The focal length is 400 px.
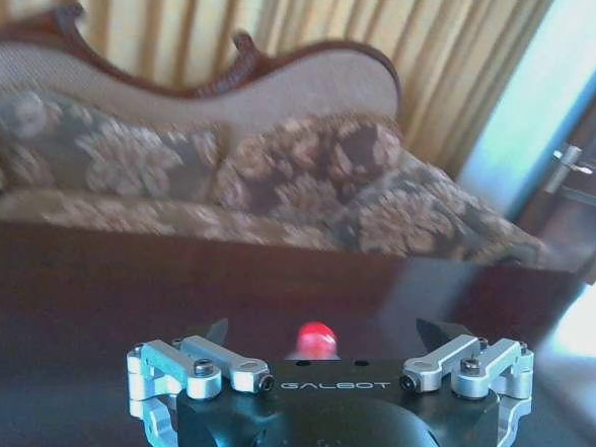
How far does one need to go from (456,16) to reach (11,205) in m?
2.402

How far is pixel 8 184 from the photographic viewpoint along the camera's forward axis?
1.162m

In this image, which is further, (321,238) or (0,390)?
(321,238)

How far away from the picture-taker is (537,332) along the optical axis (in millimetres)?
593

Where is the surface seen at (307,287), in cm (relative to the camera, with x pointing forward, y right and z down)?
(49.3, 1.2, 7.9)

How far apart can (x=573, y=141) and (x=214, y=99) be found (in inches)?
65.04

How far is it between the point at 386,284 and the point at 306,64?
129.7 centimetres

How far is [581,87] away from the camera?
186.4 centimetres

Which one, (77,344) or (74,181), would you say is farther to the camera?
(74,181)

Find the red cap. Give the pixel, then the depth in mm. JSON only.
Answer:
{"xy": [315, 341], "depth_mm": 356}

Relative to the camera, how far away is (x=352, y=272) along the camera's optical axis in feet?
1.832

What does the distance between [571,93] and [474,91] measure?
2.665ft

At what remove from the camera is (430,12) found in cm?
228.0

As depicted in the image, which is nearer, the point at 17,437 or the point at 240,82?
the point at 17,437

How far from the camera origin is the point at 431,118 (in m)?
2.691

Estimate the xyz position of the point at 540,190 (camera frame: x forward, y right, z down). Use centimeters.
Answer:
(196.3, 120.8, -16.7)

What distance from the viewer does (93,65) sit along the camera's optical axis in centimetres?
137.4

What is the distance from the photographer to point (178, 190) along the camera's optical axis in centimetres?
139.4
